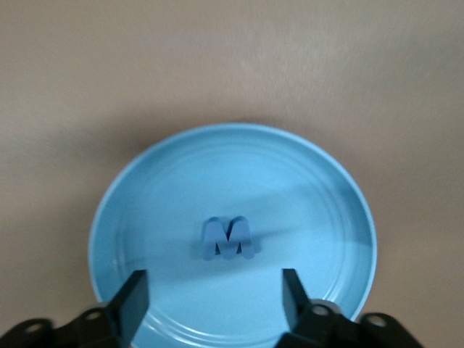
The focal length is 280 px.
Q: What translation, sideways and vertical only, points the jaws at the blue plate located at (301, 206)? A rough figure will do. Tell me briefly.
A: Approximately 60 millimeters to the right and 32 millimeters up.
Q: How far must the end effector move forward until its tips are level with the blue plate located at (301, 206)? A rough figure will do. Tell me briefly.
A: The blue plate located at (301, 206): 41 millimeters.
